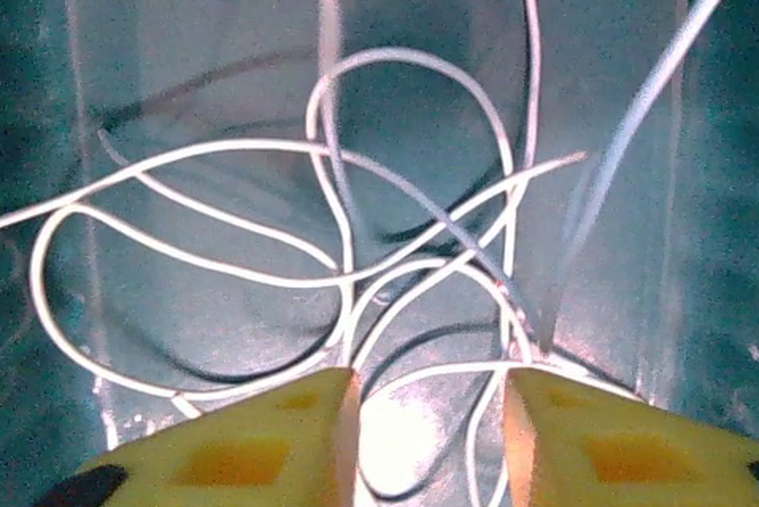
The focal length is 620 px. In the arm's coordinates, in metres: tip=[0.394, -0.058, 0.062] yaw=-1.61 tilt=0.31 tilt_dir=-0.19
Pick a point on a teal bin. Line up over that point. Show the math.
Teal bin: at (747, 290)
Where the gripper would land: (422, 297)
Gap right in the image ≈ 0.064 m
Gap up in the image ≈ 0.006 m
Image right, in the arm's axes = (cos(yaw), sin(yaw)) = (cos(-1.61), sin(-1.61)) = (-0.039, -0.999)
Image up, in the arm's axes = (-sin(yaw), cos(yaw)) = (0.999, -0.039)
Move = gap right × image right + gap up × image up = 0.064 × (-0.039, -0.999) + 0.006 × (0.999, -0.039) = (0.003, -0.064) m
Target = tip + move = (0.394, -0.058) + (0.003, -0.064) = (0.397, -0.122) m
Distance to move = √(0.003² + (-0.064)²) = 0.064 m
Lined up to begin with (within 0.02 m)? 0.064 ≥ 0.02, so no
